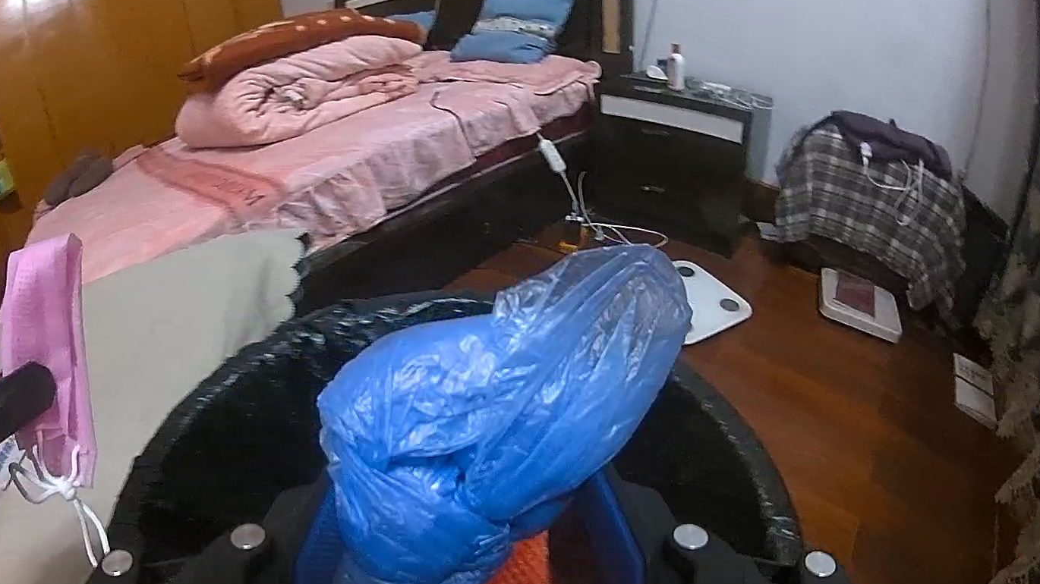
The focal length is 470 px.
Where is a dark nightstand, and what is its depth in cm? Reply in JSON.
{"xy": [677, 153], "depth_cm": 119.3}
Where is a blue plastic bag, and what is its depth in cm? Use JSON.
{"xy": [461, 434], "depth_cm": 9.2}
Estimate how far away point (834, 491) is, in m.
0.63
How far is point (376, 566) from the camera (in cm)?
9.5
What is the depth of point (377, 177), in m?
1.01
